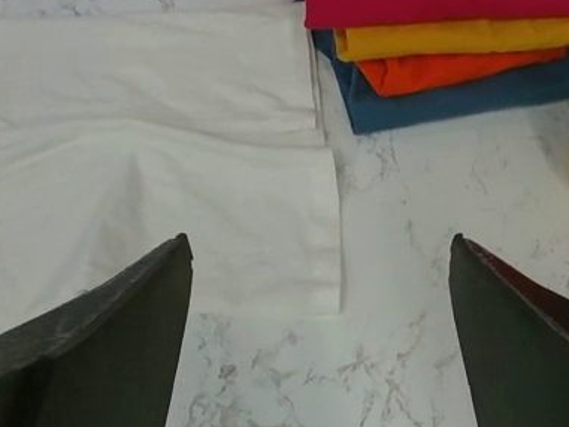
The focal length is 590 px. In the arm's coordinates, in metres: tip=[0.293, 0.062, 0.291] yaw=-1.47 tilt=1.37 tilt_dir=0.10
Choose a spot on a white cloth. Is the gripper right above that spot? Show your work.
White cloth: pixel (2, 199)
Going straight down, the gripper lands at: (321, 400)
Gap right in the picture: about -0.249 m
Gap up in the picture: about 0.148 m
Picture right, in the arm's axes = (cos(yaw), sin(yaw)) = (cos(-1.47), sin(-1.47)) = (0.101, -0.995)
Picture up, in the arm's axes = (-sin(yaw), cos(yaw)) = (0.995, 0.101)
Move = gap right * picture right + gap up * picture up = -0.249 * (0.101, -0.995) + 0.148 * (0.995, 0.101) = (0.122, 0.263) m
Target = tip + move = (0.293, 0.062) + (0.122, 0.263) = (0.415, 0.325) m
Distance to move = sqrt(0.122^2 + 0.263^2) = 0.290 m
Lined up (within 0.02 m)? 0.290 >= 0.02, so no
